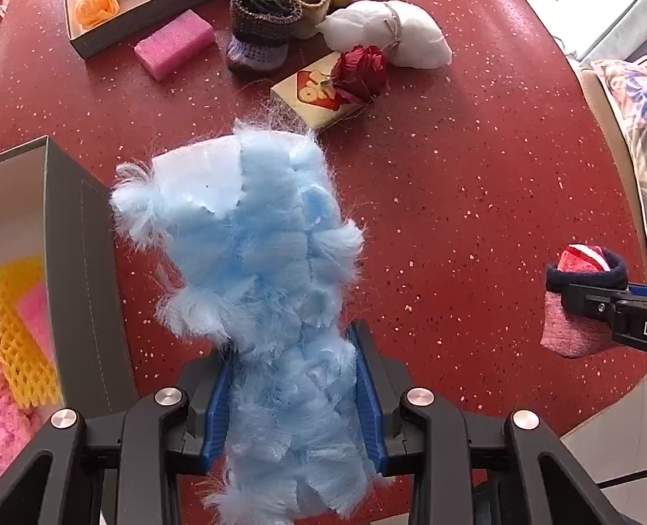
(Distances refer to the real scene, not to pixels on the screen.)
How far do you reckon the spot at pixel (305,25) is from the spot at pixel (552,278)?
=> 27.8 centimetres
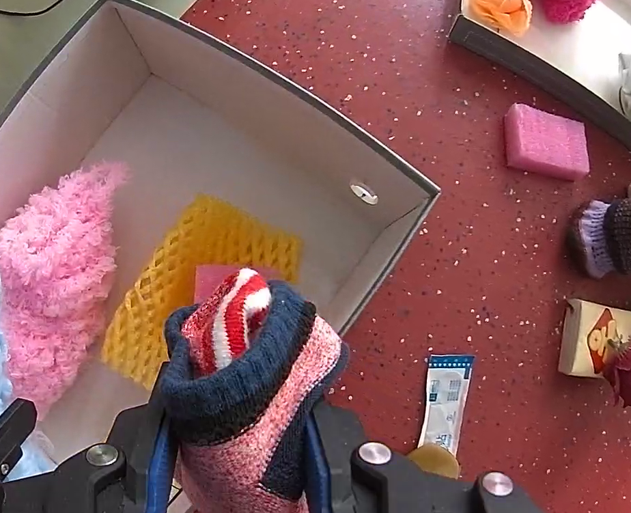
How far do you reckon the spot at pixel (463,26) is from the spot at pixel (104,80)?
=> 25.9 centimetres
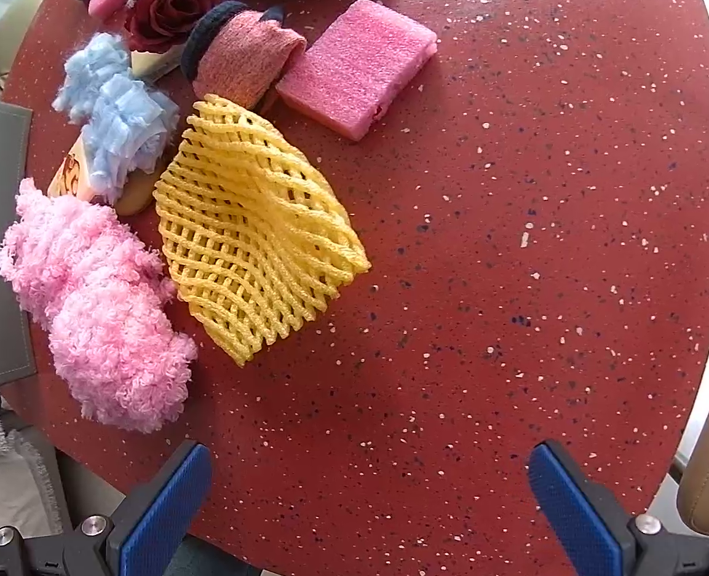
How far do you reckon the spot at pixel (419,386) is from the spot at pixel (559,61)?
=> 18.7 centimetres
